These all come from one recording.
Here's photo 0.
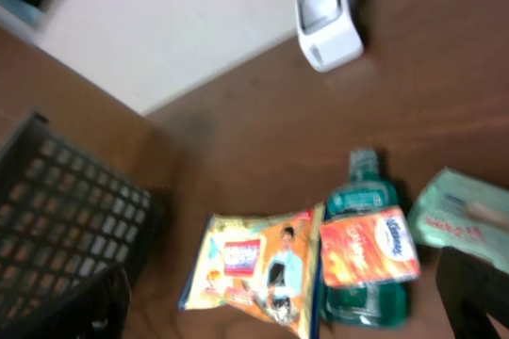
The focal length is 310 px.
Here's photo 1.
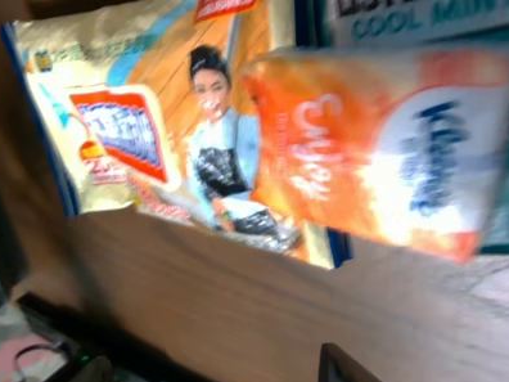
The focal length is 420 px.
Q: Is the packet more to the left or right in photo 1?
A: right
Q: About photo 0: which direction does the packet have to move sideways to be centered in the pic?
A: left
